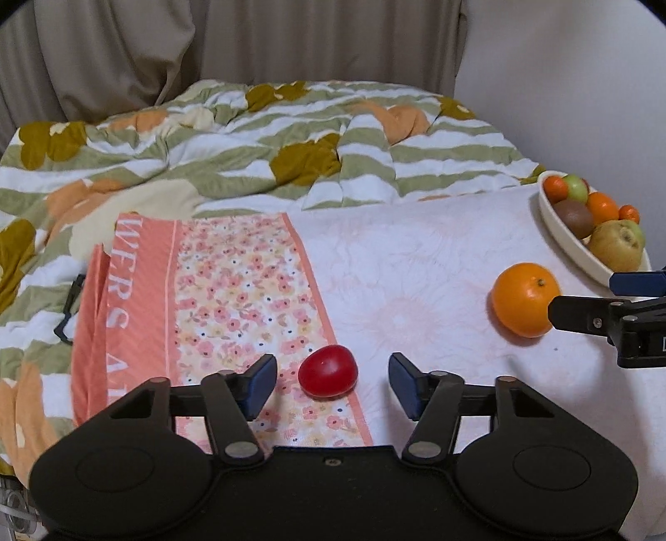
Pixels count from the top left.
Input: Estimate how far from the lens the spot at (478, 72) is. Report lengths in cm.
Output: 95.8 cm
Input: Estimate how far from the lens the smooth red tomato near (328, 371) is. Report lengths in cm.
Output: 17.3 cm
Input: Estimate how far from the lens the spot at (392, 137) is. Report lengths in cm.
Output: 73.2 cm
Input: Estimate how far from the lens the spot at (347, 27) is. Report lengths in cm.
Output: 92.5 cm
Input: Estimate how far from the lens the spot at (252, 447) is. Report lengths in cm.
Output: 6.3 cm
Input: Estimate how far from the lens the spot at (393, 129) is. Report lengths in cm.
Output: 73.7 cm
